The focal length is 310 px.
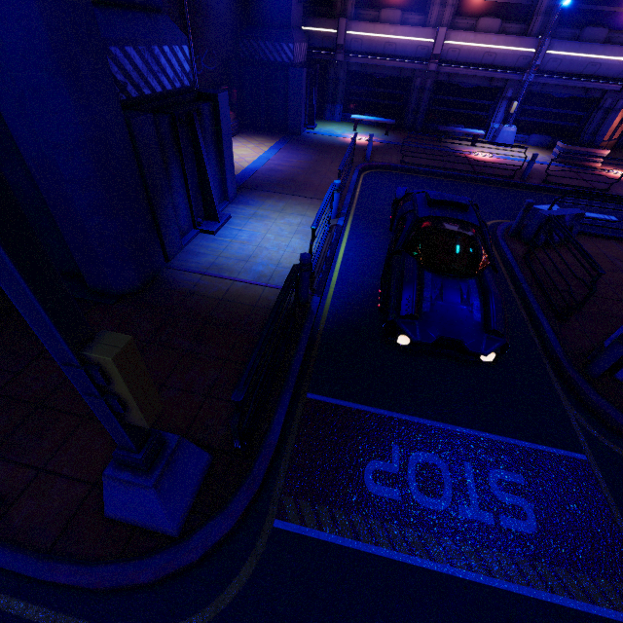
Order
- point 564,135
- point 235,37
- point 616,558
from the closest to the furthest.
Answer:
point 616,558, point 235,37, point 564,135

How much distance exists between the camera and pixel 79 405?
4.31 metres

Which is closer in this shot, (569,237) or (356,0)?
(569,237)

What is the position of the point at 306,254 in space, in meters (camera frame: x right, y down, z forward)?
(-0.10, -1.03, 5.62)

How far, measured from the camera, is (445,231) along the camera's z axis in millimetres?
5930

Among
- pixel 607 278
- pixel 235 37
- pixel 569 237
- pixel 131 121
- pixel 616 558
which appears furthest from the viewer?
pixel 235 37

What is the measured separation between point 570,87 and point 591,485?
21803mm

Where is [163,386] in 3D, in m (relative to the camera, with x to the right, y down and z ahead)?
(-2.20, 1.12, 4.62)

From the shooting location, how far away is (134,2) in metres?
5.86

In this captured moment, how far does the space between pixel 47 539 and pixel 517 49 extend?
933 inches

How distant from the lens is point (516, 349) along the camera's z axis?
6.02 metres

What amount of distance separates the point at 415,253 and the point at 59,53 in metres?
5.84

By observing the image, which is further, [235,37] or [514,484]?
[235,37]

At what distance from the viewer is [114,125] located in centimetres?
484

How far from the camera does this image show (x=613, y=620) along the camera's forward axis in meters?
3.20

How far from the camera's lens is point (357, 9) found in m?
16.6

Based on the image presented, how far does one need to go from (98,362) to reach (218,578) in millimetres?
2746

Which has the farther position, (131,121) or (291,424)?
(131,121)

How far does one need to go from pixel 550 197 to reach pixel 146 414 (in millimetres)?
16000

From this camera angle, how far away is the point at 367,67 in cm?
1809

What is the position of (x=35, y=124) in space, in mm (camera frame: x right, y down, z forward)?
(-3616, -2456, 4082)

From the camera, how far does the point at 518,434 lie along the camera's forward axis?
468 centimetres

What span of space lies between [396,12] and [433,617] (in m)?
23.0
